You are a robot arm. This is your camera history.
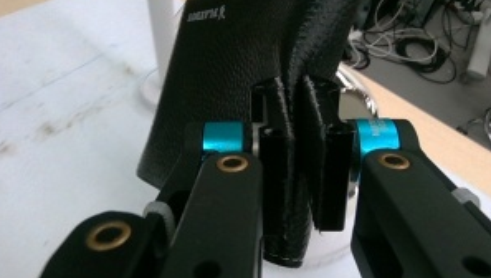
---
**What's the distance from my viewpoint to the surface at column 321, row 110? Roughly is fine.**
95 mm

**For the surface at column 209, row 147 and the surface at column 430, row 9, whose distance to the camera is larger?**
the surface at column 430, row 9

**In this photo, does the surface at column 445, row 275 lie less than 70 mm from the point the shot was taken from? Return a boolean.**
true

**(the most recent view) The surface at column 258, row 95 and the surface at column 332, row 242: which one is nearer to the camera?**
the surface at column 258, row 95

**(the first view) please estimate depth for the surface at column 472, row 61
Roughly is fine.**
1339 mm

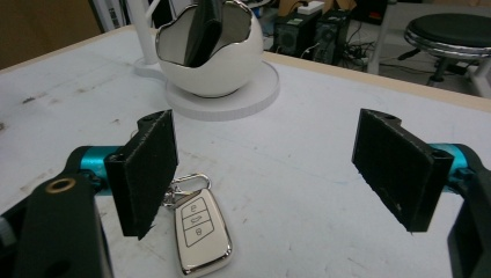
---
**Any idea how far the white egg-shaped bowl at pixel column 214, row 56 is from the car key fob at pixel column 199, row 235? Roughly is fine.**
179 mm

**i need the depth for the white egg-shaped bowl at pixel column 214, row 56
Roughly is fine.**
267 mm

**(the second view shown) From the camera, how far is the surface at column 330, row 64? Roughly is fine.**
1677 mm

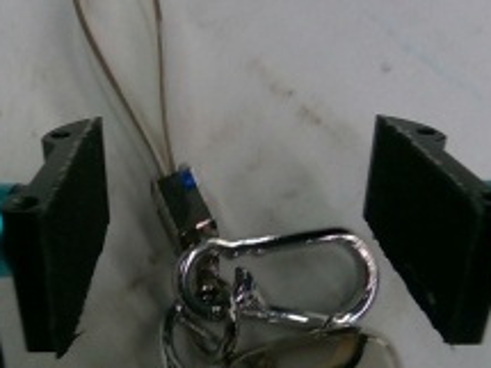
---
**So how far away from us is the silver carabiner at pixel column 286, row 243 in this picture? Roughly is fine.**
109 mm

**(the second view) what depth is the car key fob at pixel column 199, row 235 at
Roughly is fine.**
187 mm

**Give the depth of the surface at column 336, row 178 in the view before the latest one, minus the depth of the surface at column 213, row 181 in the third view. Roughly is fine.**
121 mm

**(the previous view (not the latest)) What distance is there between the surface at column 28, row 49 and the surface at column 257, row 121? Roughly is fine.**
1828 mm

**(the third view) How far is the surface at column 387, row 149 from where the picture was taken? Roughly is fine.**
95 mm

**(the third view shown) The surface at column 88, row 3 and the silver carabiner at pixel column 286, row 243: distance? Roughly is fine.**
85 mm

